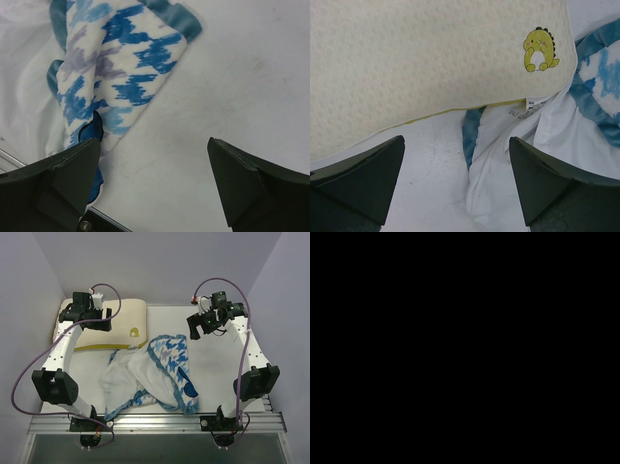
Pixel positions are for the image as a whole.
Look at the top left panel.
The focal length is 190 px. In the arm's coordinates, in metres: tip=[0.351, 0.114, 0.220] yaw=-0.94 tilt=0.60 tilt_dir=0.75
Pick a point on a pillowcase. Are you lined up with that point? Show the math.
Pillowcase: at (121, 73)
Spot straight below the gripper: (160, 95)
Gap right in the image ≈ -0.071 m
Gap up in the image ≈ 0.039 m
Image right, in the arm's axes = (cos(yaw), sin(yaw)) = (cos(-0.94), sin(-0.94)) = (0.590, -0.808)
Image up, in the arm's axes = (-sin(yaw), cos(yaw)) = (0.808, 0.590)
Move = gap right * image right + gap up * image up = -0.071 * (0.590, -0.808) + 0.039 * (0.808, 0.590) = (-0.010, 0.080) m
Goal = tip + move = (0.351, 0.114) + (-0.010, 0.080) = (0.341, 0.194) m
Distance to move = sqrt((-0.010)^2 + 0.080^2) = 0.081 m
Lined up (within 0.02 m)? 0.081 >= 0.02, so no
